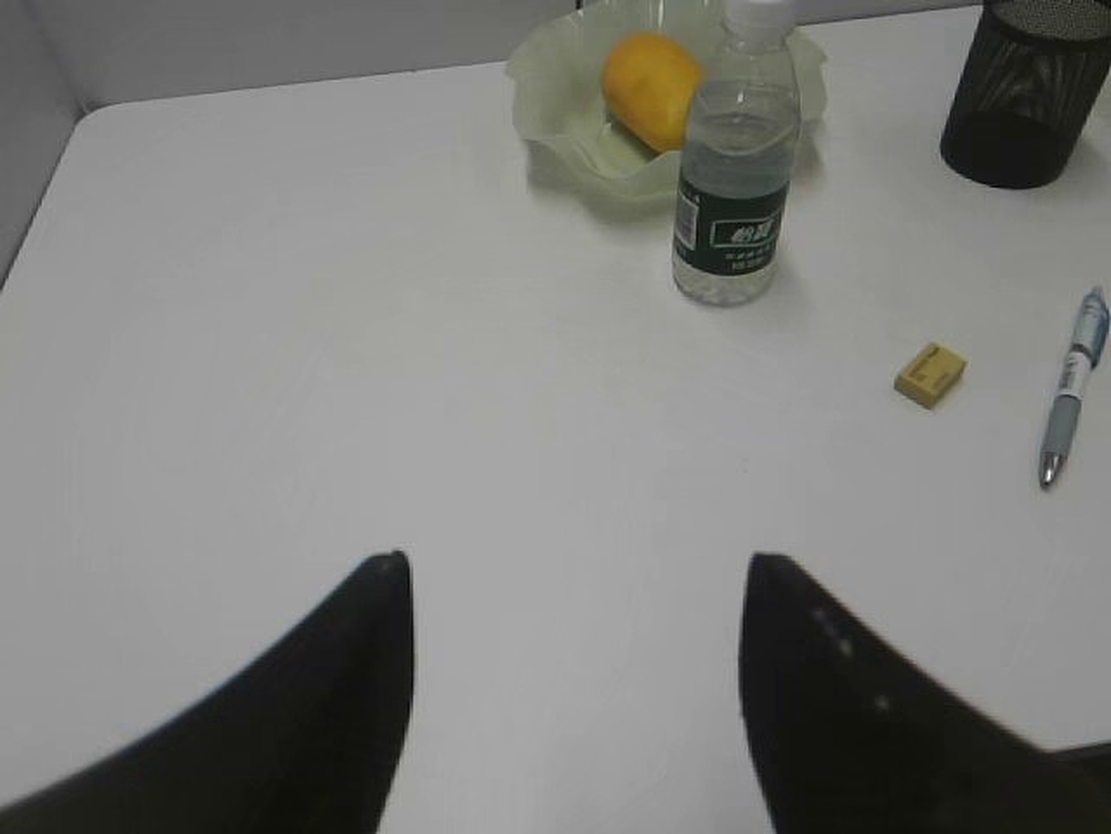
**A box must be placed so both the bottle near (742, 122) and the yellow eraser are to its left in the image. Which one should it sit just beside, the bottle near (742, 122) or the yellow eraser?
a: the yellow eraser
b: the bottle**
a

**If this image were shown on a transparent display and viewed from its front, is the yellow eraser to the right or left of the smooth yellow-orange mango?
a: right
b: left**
a

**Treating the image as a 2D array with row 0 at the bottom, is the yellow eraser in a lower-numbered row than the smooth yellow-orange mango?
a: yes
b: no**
a

